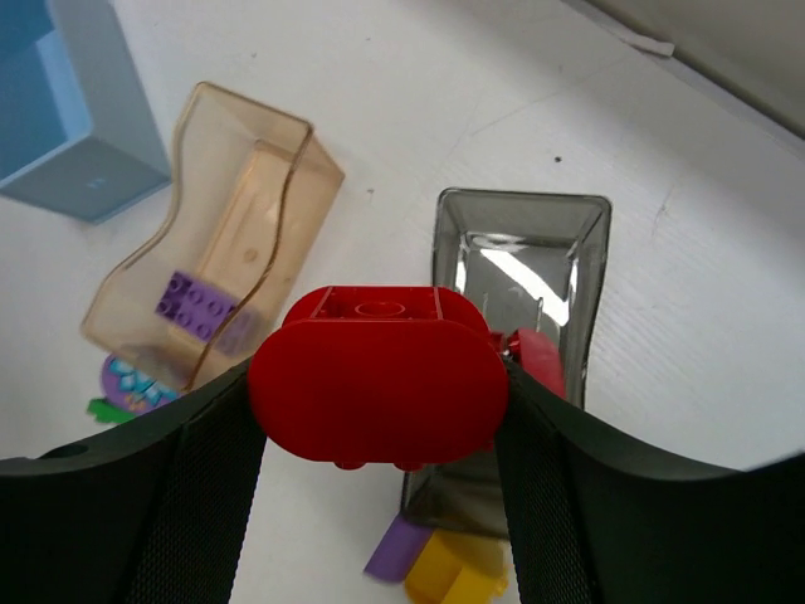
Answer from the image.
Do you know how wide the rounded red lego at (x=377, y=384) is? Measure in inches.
2.4 in
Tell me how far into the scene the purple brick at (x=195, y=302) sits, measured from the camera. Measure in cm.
30.9 cm
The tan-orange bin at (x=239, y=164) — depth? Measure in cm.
33.8 cm
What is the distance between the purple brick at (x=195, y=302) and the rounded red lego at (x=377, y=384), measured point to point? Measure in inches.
9.1 in
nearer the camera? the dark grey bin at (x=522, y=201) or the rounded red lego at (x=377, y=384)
the rounded red lego
